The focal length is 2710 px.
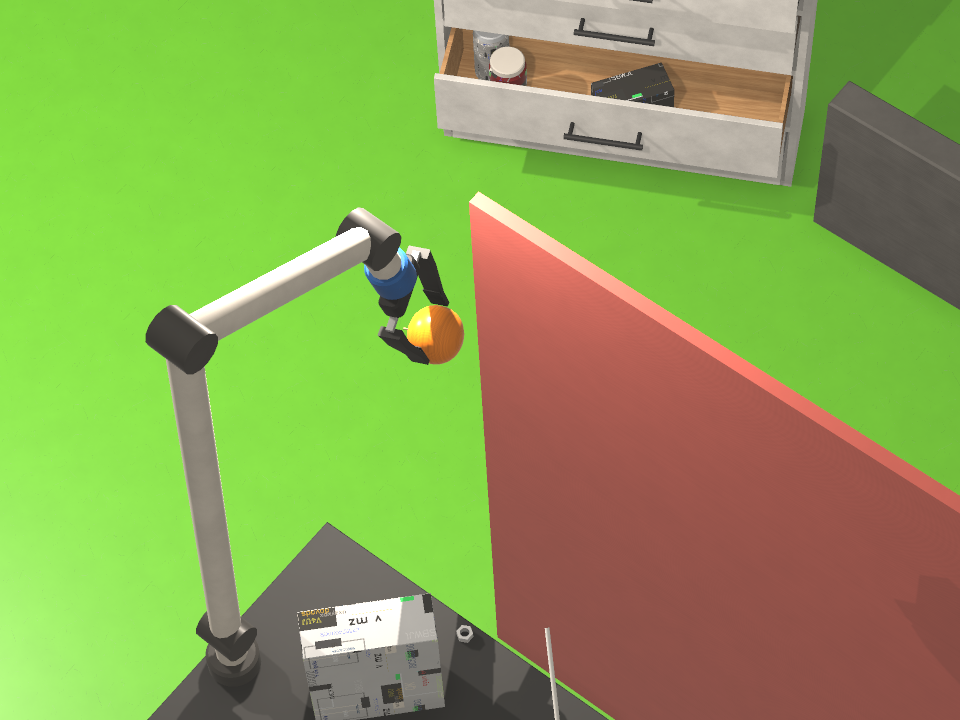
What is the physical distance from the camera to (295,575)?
3577 mm

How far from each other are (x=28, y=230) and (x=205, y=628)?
1.77 m

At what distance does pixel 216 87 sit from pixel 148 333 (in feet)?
7.73

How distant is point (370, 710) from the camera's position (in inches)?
135.74

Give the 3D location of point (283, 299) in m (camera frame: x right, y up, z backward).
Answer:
(-0.218, 0.067, -3.006)

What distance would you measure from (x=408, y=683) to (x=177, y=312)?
728mm

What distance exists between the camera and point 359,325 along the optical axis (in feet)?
16.03

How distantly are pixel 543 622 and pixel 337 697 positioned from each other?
100.5cm

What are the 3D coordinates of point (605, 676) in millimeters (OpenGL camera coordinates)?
(202, -509, -4357)

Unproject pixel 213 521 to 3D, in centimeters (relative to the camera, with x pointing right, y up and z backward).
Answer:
(-31.1, -18.9, -316.7)

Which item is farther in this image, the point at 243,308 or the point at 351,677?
the point at 351,677

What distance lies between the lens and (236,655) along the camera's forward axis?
3.42 m

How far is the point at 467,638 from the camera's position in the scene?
138.17 inches

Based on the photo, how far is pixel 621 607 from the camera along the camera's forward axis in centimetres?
410.2

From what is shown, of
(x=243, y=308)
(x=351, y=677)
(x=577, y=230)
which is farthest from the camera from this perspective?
(x=577, y=230)

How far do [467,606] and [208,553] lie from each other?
4.619 feet

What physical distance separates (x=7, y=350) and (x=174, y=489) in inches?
16.98

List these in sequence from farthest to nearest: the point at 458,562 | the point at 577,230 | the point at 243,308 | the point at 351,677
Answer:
the point at 577,230, the point at 458,562, the point at 351,677, the point at 243,308

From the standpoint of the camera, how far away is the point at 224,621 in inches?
132.57

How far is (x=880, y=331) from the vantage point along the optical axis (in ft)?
15.89

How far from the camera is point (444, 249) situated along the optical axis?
496.5cm

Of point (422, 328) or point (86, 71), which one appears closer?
point (422, 328)
